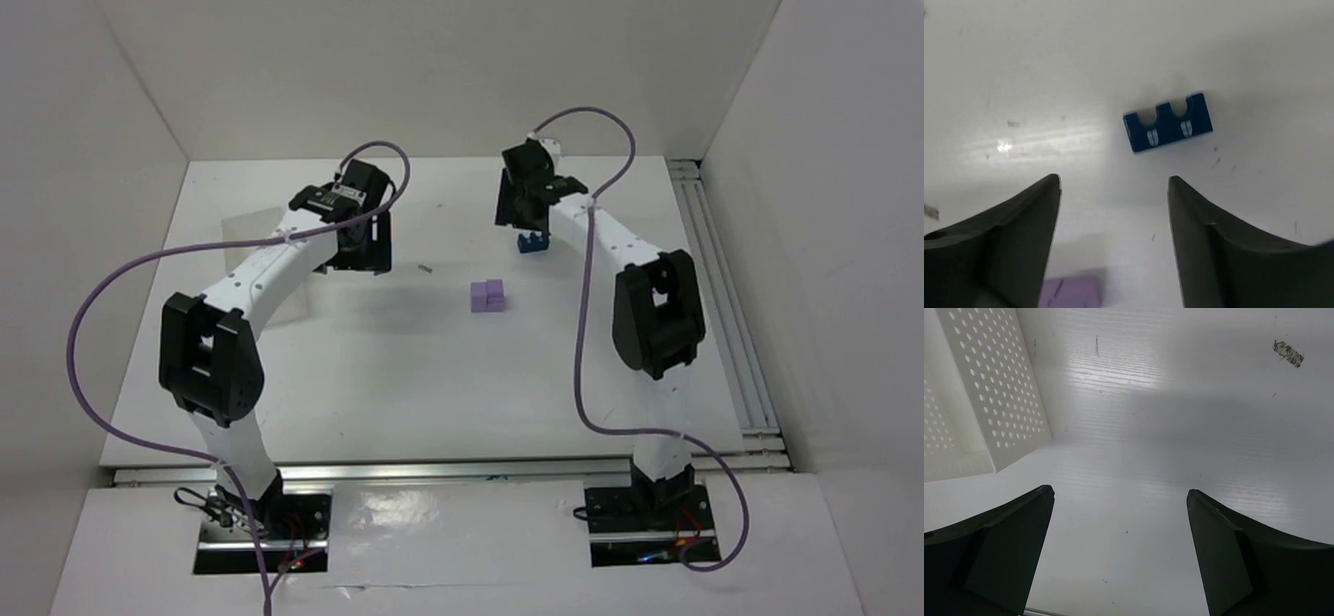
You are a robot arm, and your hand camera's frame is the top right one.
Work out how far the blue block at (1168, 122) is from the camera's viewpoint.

approximately 21.4 centimetres

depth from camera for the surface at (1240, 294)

approximately 5.9 centimetres

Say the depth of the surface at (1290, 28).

approximately 22.7 centimetres

